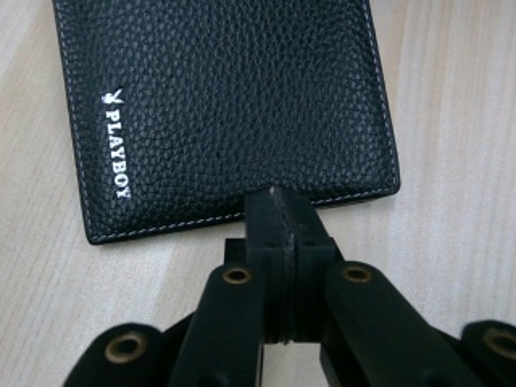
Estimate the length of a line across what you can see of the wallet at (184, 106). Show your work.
Actual size ≈ 11.1 cm
Edge pixels: (71, 122), (383, 80)
Apparent size = √((383 − 71)² + (122 − 80)²) = 315 px
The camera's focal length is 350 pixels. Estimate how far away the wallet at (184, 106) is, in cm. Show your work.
Depth = focal length × actual size / apparent size = 350 × 11.1 / 315 = 12.3 cm
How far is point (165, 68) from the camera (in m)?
0.12
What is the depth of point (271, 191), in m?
0.10
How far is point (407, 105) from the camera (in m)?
0.13
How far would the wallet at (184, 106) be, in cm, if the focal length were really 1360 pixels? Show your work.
Depth = focal length × actual size / apparent size = 1360 × 11.1 / 315 = 47.9 cm
